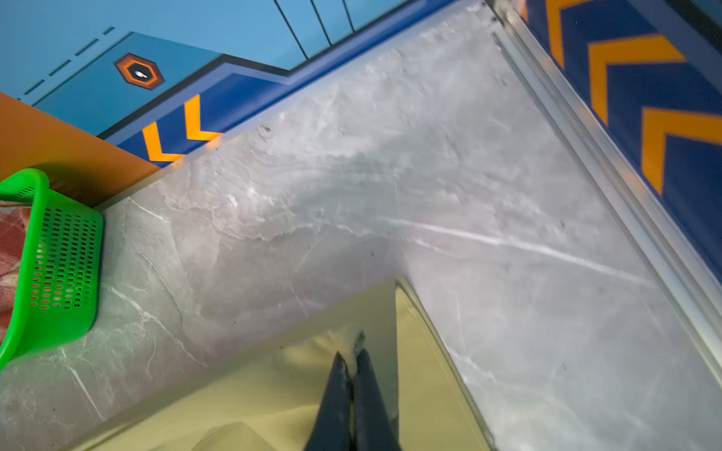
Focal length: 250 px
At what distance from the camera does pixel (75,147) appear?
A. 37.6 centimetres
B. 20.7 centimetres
A

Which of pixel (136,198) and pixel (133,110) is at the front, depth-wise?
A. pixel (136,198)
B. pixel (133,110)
B

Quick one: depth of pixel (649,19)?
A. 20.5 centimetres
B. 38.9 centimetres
A

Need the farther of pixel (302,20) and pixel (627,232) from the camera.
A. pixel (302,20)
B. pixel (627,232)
A

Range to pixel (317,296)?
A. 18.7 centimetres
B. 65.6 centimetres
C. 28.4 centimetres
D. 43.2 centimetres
C

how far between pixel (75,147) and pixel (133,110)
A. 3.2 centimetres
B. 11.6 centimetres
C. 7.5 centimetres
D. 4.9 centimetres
B

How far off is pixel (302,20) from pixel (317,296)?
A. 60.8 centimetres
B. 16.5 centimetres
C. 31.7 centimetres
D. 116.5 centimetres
C

